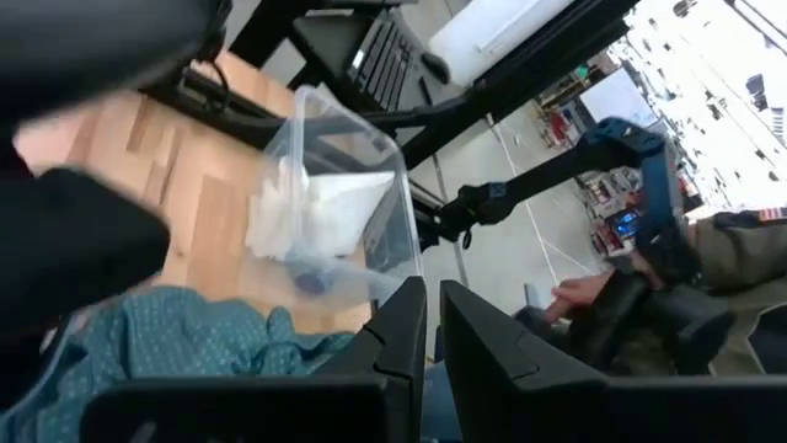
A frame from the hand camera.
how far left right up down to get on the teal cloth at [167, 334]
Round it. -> Left by 20 cm, down by 14 cm.
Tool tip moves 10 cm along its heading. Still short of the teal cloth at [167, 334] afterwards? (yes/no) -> Yes.
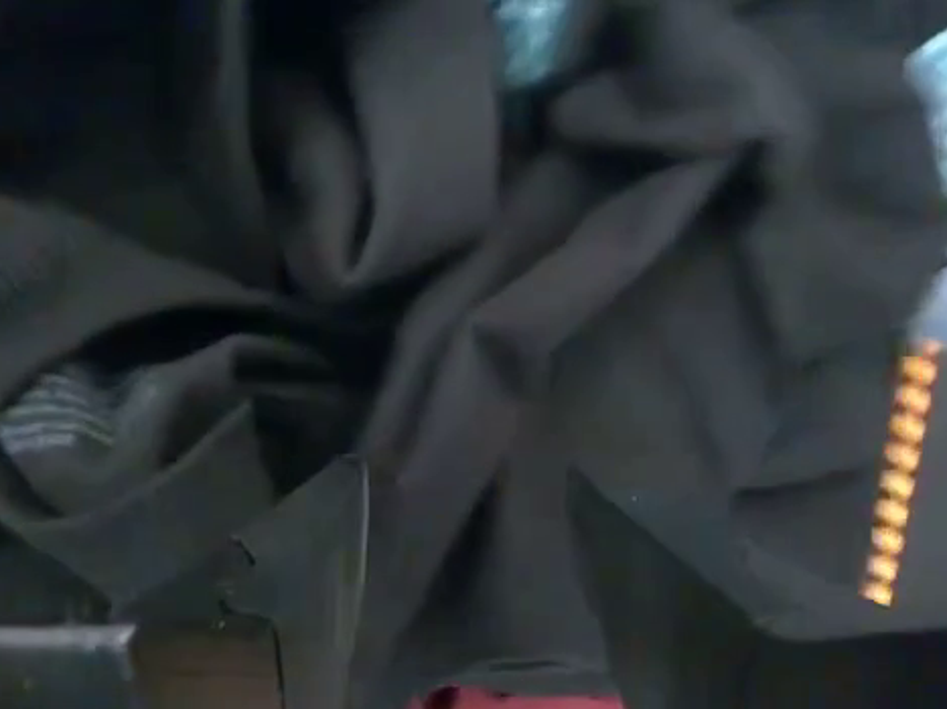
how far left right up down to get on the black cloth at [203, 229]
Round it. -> Left by 6 cm, up by 3 cm.
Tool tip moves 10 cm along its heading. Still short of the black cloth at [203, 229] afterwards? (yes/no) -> No.
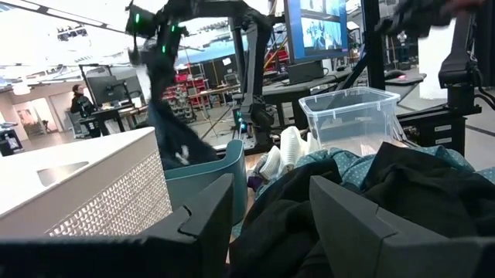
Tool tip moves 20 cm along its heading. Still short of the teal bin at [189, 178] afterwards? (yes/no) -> Yes.
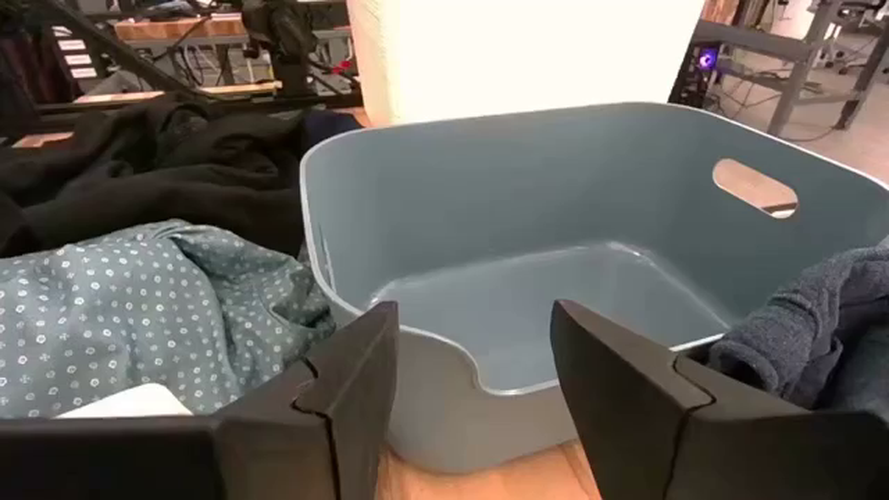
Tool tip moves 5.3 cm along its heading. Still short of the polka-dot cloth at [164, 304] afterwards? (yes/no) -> Yes.
